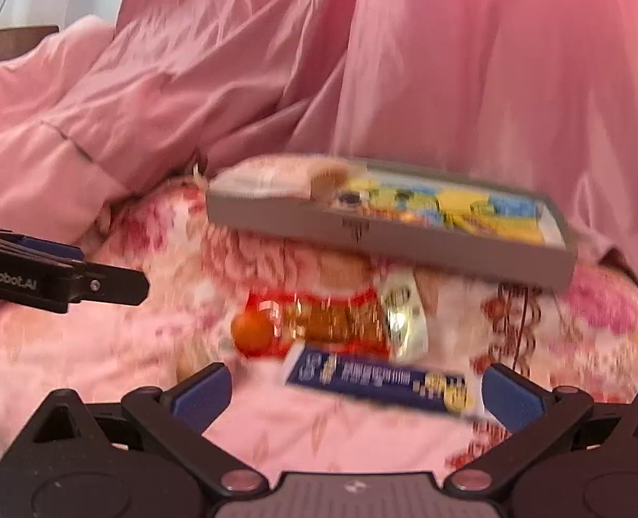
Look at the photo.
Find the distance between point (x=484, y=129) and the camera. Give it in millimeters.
488
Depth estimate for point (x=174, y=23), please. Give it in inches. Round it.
27
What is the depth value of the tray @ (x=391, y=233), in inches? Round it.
12
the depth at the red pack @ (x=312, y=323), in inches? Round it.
13
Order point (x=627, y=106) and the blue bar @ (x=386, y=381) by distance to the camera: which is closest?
blue bar @ (x=386, y=381)
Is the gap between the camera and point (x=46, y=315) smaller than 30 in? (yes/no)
Yes
